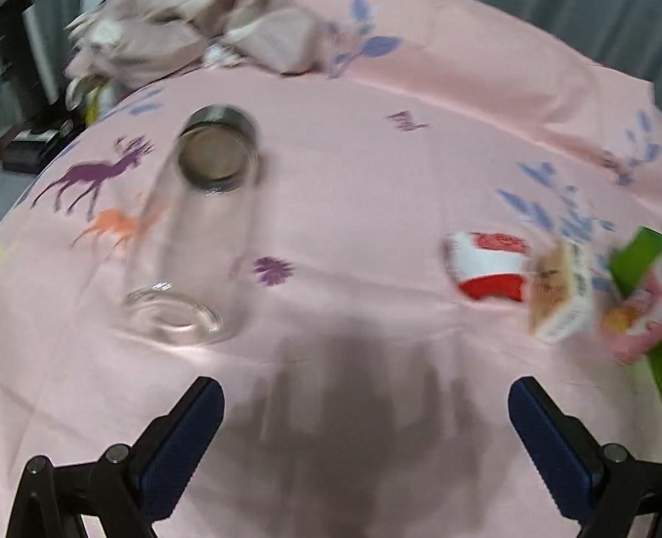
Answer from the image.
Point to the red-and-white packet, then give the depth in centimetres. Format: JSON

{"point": [486, 270], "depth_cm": 22.0}

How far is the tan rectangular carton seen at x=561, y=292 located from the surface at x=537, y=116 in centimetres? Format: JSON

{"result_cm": 45.9}

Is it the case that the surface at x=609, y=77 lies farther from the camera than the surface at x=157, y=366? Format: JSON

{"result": true}

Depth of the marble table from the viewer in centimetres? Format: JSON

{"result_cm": null}

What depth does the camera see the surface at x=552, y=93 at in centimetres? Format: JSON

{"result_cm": 45.6}

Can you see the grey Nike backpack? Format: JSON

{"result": false}

